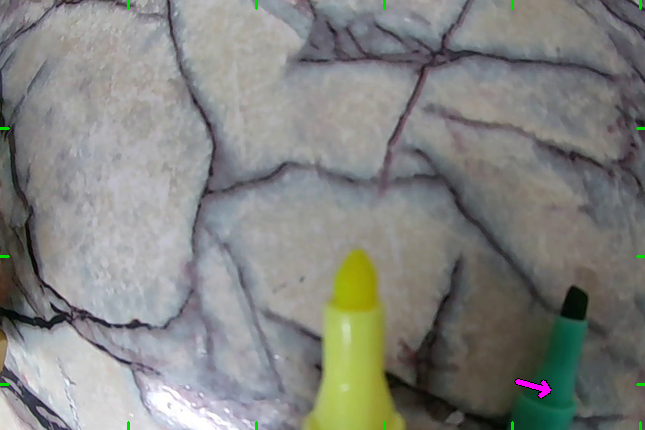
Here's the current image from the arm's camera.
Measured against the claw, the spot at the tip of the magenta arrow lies right.
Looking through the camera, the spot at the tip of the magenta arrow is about 3.2 inches away.
